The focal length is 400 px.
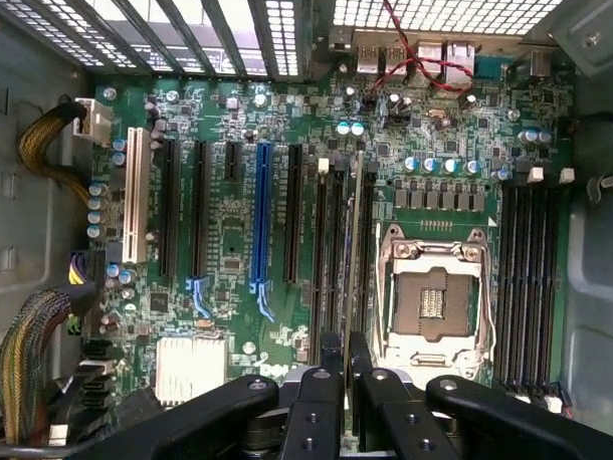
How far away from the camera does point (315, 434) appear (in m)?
0.08

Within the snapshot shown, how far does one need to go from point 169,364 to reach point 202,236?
0.277 ft

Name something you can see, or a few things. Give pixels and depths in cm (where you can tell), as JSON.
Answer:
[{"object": "ram", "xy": [354, 249]}, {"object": "CPU socket", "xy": [433, 303], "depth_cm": 26.1}]

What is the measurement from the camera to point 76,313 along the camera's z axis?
204 millimetres

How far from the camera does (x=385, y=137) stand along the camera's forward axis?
0.26 metres

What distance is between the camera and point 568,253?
26.2cm

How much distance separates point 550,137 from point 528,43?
0.201 ft

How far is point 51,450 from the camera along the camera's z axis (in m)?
0.18

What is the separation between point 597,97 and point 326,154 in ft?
0.56

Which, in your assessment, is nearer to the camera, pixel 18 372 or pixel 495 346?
pixel 18 372

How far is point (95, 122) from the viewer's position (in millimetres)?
241

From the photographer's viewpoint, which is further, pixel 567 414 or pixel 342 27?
pixel 567 414

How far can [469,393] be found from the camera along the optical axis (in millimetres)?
99

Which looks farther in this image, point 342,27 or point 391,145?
point 391,145

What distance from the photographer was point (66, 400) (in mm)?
231

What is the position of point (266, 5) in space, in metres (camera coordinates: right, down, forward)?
(-0.017, -0.098, 0.172)

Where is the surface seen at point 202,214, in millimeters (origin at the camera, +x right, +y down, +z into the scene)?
(-67, -10, 254)

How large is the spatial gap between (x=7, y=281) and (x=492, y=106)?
1.004 ft
